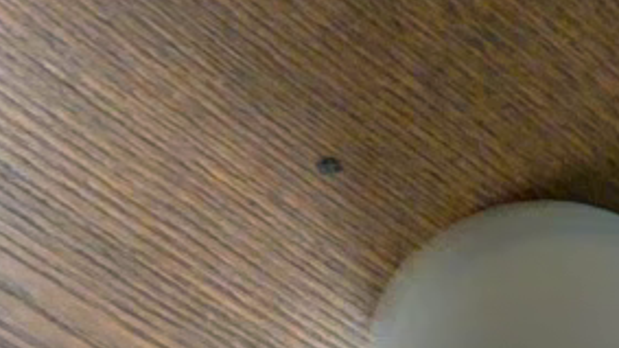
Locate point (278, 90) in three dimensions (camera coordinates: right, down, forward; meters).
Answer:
(-0.005, -0.014, 0.121)

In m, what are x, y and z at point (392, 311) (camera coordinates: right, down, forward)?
(0.015, 0.025, 0.127)

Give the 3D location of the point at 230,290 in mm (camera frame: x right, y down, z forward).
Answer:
(-15, 22, 134)

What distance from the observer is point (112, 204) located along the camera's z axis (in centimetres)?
13.0

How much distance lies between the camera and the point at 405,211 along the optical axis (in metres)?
0.13

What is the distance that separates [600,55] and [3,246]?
111 millimetres

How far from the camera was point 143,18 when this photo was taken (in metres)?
0.12

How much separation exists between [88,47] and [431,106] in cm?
5.8

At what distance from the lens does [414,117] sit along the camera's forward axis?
0.12m

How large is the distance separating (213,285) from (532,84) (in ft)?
0.22

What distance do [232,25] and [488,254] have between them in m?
0.06

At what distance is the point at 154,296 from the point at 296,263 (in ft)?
0.09

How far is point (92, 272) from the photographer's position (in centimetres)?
13.5

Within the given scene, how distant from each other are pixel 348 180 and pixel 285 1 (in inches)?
1.25

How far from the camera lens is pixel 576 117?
11.8cm

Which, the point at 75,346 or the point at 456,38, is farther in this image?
the point at 75,346

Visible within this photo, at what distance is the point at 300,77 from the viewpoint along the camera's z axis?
0.394 feet

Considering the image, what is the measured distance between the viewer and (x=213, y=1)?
0.386ft

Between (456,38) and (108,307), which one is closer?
(456,38)

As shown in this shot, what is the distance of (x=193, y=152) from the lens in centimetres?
12.6
